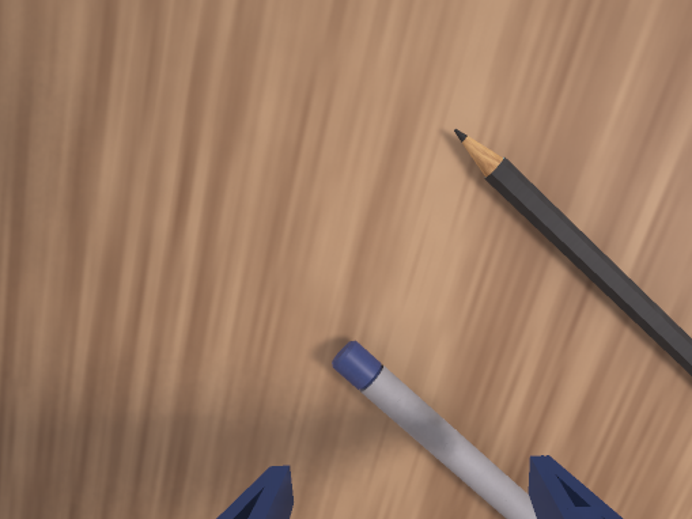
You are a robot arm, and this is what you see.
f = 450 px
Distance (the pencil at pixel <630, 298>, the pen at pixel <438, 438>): 6.7 cm.
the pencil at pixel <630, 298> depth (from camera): 11.3 cm.
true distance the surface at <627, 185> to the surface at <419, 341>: 7.3 cm.
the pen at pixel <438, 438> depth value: 12.7 cm.
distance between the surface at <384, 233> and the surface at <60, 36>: 9.7 cm.
